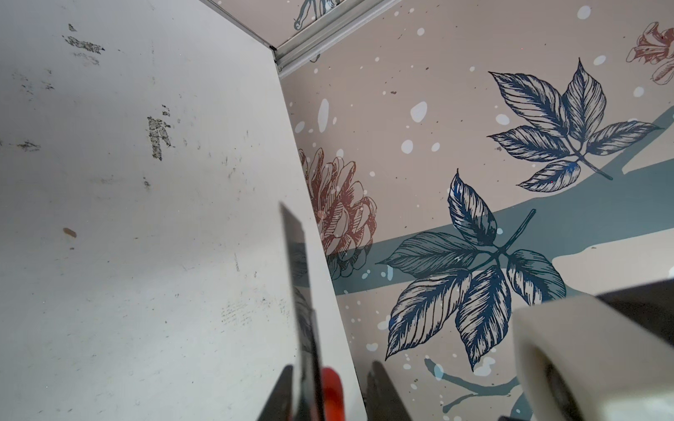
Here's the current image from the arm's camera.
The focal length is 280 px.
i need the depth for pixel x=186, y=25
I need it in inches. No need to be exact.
15 inches

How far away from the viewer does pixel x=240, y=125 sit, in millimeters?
425 millimeters

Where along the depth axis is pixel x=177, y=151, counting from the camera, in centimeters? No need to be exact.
32 centimeters

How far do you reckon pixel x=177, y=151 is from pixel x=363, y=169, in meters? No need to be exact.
0.35 meters

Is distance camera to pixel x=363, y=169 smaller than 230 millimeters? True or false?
False

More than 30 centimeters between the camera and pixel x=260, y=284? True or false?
True

